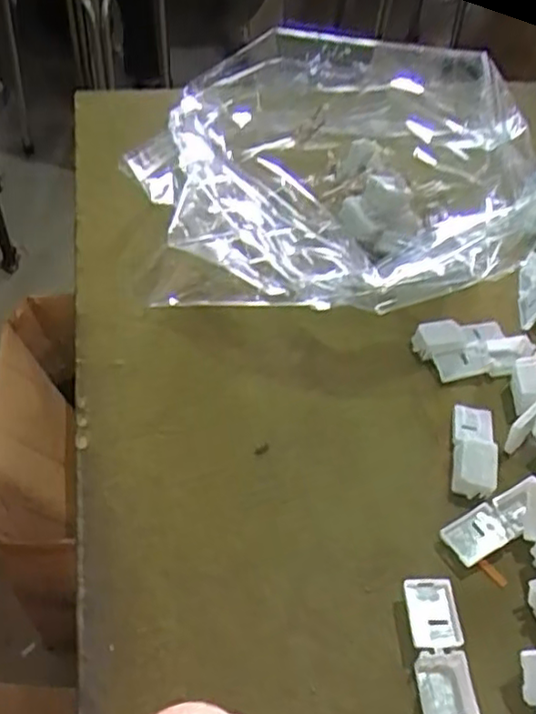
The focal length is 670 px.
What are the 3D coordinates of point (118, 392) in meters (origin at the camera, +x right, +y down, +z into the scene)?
(-0.078, 0.019, 0.346)

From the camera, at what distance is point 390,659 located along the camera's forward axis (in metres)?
0.261

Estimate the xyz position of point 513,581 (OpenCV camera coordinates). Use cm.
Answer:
(10.7, 9.8, 28.9)

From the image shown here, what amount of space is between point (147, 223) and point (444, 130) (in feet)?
0.665

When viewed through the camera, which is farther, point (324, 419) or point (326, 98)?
point (326, 98)

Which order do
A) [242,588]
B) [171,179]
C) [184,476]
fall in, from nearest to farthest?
[242,588]
[184,476]
[171,179]

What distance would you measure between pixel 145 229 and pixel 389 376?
18.8cm

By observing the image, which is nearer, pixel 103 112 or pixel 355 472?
pixel 355 472

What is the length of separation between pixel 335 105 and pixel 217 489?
287mm

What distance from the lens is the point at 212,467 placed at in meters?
0.321

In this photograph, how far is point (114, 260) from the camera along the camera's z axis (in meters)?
0.428

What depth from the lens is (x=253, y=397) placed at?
13.95 inches

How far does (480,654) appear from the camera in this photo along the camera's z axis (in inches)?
10.34

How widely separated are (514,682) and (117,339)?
0.257 meters

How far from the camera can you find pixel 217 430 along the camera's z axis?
0.335 m

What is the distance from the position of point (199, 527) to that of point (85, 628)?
65 mm

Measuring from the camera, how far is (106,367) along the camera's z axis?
36.1cm

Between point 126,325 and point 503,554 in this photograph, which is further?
point 126,325

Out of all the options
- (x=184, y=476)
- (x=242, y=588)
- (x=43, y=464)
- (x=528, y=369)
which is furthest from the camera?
(x=43, y=464)

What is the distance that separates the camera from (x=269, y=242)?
372mm

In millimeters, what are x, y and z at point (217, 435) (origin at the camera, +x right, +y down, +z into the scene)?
(-25, 39, 333)

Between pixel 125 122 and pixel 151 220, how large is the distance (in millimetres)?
110

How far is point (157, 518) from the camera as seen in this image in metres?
0.299
